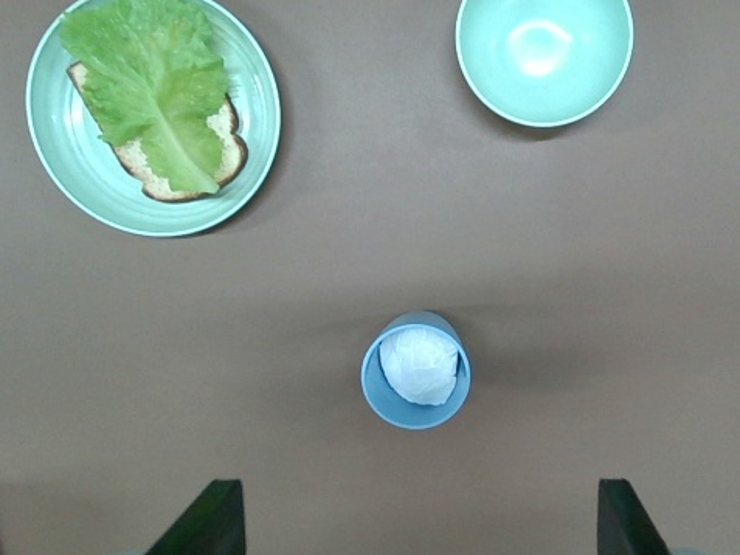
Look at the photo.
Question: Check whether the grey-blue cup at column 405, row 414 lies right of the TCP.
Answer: No.

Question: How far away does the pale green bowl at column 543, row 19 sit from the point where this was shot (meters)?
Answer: 0.493

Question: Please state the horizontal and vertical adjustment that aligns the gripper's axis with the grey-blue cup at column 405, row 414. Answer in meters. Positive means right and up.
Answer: [-0.032, -0.077]

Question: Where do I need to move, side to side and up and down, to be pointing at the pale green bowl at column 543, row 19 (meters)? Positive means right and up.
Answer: [0.078, 0.235]

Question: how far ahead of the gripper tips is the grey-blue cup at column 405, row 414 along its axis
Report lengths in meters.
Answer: 0.290

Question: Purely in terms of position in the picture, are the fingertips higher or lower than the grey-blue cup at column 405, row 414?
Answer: Lower.

